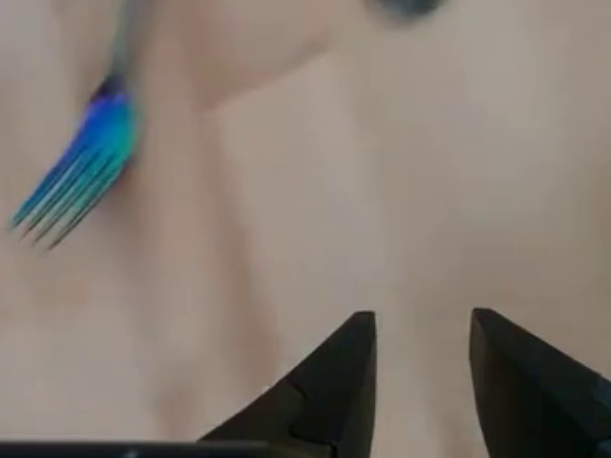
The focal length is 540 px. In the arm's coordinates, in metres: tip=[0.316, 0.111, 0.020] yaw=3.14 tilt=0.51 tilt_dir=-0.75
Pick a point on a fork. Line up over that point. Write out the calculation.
Fork: pixel (73, 186)
Spot straight below the gripper: (462, 308)
Offset right in the picture ≈ -0.126 m
Offset up in the picture ≈ 0.034 m
Picture right, in the arm's axes = (cos(yaw), sin(yaw)) = (cos(3.14), sin(3.14)) = (-1.000, 0.002)
Picture up, in the arm's axes = (-sin(yaw), cos(yaw)) = (-0.002, -1.000)
Move = offset right × picture right + offset up × picture up = -0.126 × (-1.000, 0.002) + 0.034 × (-0.002, -1.000) = (0.126, -0.034) m
New position = tip + move = (0.316, 0.111) + (0.126, -0.034) = (0.442, 0.077) m
Distance to move = √(0.126² + (-0.034)²) = 0.131 m
Lined up before moving (within 0.02 m)? 0.131 ≥ 0.02, so no
